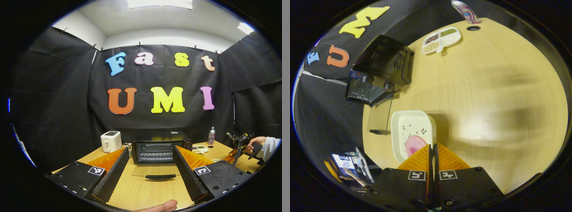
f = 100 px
please estimate depth for the electric oven at (161, 150)
(Unit: cm) Leave out the unit. 56.5
How far does the camera sit from the surface at (198, 62)? (Unit: cm) Leave out the unit. 86.1
Where along the depth axis is the surface at (111, 69), counting from the camera? (Unit: cm) Leave out the unit. 95.7
Compute the depth of the surface at (215, 62) in camera coordinates. (Unit: cm) Leave out the unit. 78.2
From where this photo was taken, how far away is the surface at (86, 57)? (Unit: cm) Leave out the unit. 80.3
what depth is the surface at (191, 131) at
(Unit: cm) Leave out the unit. 78.9
Which has the larger distance to the camera, the surface at (126, 175) or the surface at (124, 67)? surface at (124, 67)
